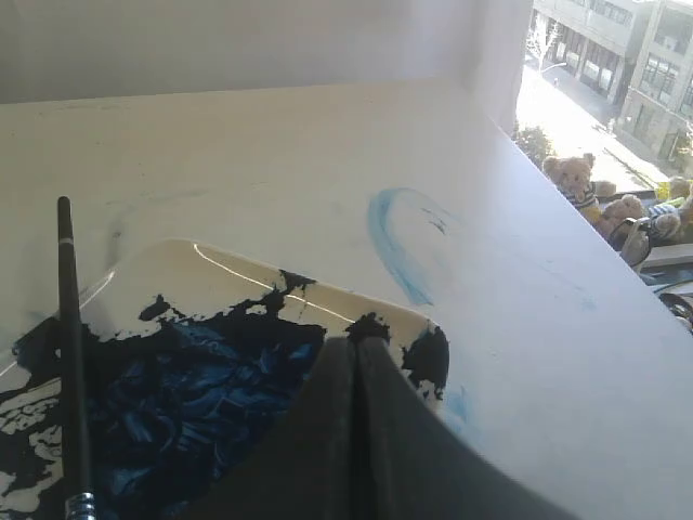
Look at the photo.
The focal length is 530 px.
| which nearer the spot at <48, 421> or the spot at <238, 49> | The spot at <48, 421>. |
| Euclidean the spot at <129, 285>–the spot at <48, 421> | 4.2 in. |
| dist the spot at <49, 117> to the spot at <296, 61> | 12.6 in. |
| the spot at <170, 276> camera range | 14.8 in. |
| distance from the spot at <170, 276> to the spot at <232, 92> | 15.2 in. |
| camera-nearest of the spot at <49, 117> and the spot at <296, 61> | The spot at <49, 117>. |
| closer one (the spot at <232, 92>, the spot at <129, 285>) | The spot at <129, 285>. |
